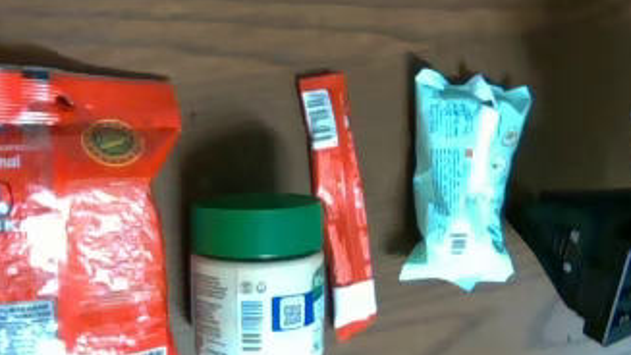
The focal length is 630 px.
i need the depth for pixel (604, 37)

48.3 cm

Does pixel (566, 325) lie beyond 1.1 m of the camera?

no

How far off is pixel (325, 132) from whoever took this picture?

36.5 cm

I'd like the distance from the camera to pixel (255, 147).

35.1 cm

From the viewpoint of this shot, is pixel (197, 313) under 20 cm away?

no

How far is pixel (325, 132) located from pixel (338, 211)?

4.7 cm

